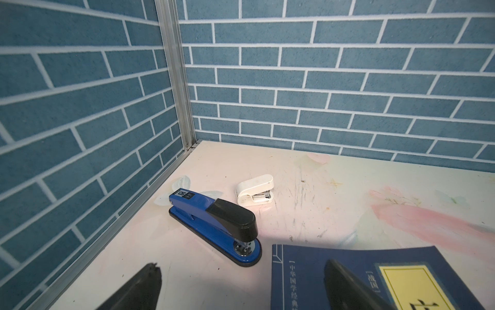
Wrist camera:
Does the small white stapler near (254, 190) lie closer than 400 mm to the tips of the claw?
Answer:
Yes
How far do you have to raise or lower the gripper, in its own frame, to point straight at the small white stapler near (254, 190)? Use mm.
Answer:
The gripper's vertical error to the small white stapler near (254, 190), expressed in its own frame, is 72 mm down.
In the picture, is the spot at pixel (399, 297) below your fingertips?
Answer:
Yes.
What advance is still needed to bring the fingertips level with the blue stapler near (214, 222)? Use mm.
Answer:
In the pointing direction, the distance still to close between the jaws and the blue stapler near (214, 222) is 101 mm.
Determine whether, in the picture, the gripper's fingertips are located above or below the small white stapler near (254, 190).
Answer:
In the picture, the gripper's fingertips are below the small white stapler near (254, 190).
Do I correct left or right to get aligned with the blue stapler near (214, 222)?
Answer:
With the gripper as reference, the blue stapler near (214, 222) sits to the left.
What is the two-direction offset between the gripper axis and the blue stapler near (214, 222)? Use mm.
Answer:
To line the gripper up with the blue stapler near (214, 222) in its own frame, it should move 34 mm left and 70 mm down.
